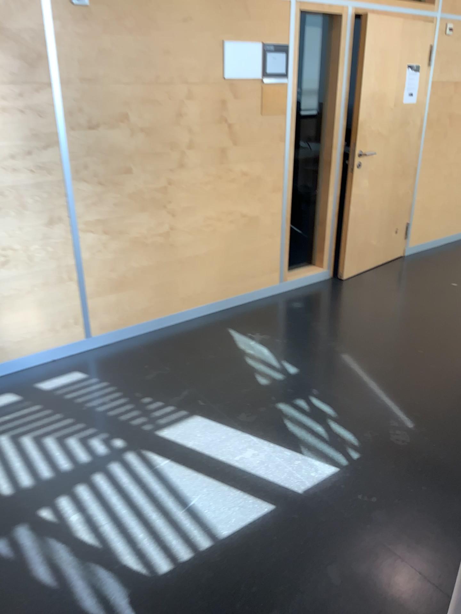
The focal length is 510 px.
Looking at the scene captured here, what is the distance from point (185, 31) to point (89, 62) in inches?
25.2

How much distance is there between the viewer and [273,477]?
220 cm

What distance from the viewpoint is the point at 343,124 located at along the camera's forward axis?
12.9 feet

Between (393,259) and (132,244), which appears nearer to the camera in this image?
(132,244)

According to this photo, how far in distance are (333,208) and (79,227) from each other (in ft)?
6.96

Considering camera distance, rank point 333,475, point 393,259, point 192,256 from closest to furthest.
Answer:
1. point 333,475
2. point 192,256
3. point 393,259

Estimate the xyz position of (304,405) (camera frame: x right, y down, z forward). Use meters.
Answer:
(0.39, 0.55, 2.69)

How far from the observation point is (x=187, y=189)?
3367 mm

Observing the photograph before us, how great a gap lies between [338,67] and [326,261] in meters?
1.50

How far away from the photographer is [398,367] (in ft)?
9.94

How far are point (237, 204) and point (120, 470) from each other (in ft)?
6.86

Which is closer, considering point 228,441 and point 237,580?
point 237,580

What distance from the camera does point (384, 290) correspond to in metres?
4.16

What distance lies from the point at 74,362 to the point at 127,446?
92cm

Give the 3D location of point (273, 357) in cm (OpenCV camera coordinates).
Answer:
(27, 35, 315)

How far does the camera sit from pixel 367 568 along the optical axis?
178 cm

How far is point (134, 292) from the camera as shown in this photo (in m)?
3.38

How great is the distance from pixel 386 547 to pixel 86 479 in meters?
1.22

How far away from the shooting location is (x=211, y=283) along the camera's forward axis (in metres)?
3.75

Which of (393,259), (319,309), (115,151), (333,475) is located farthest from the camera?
(393,259)

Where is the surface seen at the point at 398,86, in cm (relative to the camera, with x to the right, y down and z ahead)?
(137, -173, 417)

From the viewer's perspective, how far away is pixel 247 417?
259cm

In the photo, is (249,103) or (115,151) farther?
(249,103)
